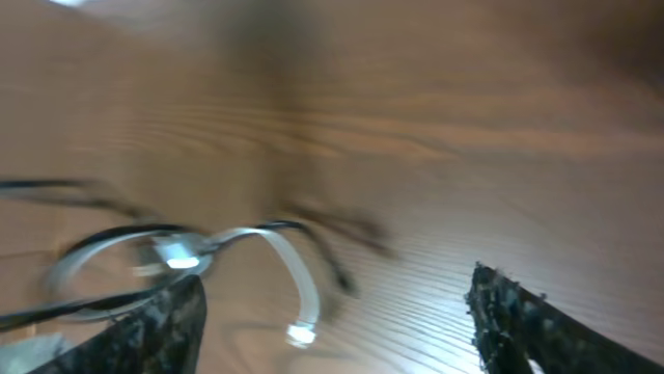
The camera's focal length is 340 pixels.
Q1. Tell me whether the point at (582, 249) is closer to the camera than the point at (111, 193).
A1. yep

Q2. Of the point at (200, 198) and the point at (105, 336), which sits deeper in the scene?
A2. the point at (200, 198)

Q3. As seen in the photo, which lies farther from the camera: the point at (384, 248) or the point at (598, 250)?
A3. the point at (384, 248)

